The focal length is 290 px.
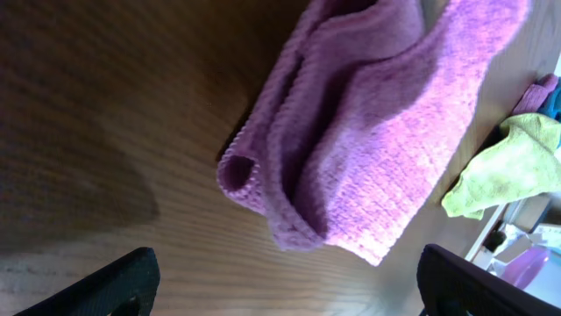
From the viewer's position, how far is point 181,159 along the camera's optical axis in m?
0.105

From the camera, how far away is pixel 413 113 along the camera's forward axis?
0.428 ft

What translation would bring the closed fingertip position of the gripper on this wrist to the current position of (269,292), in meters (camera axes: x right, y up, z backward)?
(-0.008, -0.059, -0.100)

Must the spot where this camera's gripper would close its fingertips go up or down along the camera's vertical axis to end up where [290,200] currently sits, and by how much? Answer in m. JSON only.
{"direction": "up", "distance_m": 0.020}

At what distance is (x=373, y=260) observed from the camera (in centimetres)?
17.6

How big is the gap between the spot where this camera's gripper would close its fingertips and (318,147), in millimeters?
39

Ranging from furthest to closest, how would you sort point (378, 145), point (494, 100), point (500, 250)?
point (500, 250)
point (494, 100)
point (378, 145)

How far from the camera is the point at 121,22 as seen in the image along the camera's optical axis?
7.5 cm

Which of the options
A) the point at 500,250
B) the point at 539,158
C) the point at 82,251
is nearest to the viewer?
the point at 82,251

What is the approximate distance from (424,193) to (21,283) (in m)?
0.186

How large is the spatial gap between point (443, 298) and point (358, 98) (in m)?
0.065

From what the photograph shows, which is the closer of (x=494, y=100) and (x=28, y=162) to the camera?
(x=28, y=162)

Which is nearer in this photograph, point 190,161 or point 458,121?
point 190,161

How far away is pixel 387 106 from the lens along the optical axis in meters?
0.103

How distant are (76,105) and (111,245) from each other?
0.173ft

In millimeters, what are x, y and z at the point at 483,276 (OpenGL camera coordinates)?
(50, -29, -70)

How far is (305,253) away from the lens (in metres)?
0.204

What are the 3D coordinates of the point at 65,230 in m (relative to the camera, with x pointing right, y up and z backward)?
(-0.069, -0.023, -0.089)

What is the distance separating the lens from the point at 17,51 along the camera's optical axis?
0.065 m

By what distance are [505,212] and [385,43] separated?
1.419 meters

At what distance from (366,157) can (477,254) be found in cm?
136.1

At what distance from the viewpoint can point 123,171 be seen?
0.304ft

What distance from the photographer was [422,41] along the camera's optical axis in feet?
0.290

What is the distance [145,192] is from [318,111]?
0.067m

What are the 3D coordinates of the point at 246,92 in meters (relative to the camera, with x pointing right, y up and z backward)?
(-0.014, 0.026, -0.110)

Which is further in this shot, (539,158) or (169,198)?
(539,158)

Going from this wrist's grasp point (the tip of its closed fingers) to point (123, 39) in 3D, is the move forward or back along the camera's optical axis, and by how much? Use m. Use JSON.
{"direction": "back", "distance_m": 0.018}
